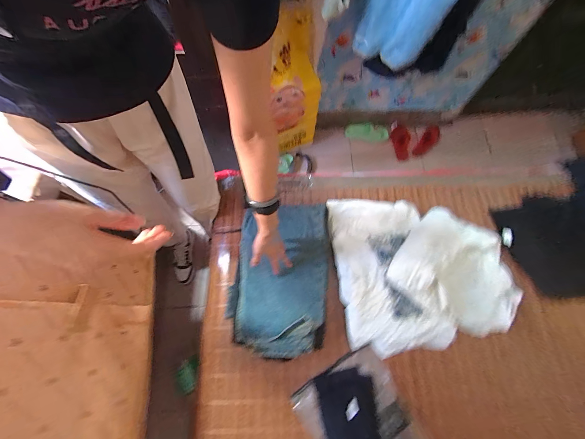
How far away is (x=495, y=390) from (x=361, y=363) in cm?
35.7

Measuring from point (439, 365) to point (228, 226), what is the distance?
74.1 centimetres

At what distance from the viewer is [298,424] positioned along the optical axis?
0.64 meters

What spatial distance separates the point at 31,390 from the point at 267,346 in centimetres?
43.6

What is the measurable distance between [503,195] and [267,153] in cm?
93.5

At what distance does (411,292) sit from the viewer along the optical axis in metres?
0.68

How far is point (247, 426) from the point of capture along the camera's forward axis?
63.3 cm

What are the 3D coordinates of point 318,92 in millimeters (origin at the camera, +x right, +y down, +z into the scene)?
(111, -548, 1067)

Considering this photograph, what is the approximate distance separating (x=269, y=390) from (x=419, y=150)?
1.40 metres

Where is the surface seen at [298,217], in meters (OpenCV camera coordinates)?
(0.019, -0.005, 0.788)

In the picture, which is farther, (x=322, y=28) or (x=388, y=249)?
(x=322, y=28)

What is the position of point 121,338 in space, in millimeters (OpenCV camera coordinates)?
(-359, 251, 521)

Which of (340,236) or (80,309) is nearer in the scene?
(80,309)

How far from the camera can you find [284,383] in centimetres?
67.2

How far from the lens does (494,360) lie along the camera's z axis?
689 mm

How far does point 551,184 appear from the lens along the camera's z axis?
880 millimetres

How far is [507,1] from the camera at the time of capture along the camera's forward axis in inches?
35.72

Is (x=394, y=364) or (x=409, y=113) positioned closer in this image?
(x=394, y=364)

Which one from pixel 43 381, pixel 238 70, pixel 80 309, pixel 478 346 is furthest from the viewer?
pixel 478 346

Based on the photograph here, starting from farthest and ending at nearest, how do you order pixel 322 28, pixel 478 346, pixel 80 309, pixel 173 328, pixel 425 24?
pixel 173 328
pixel 322 28
pixel 425 24
pixel 478 346
pixel 80 309

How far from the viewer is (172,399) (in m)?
0.88

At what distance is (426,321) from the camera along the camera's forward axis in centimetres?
68.1

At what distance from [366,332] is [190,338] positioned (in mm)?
723
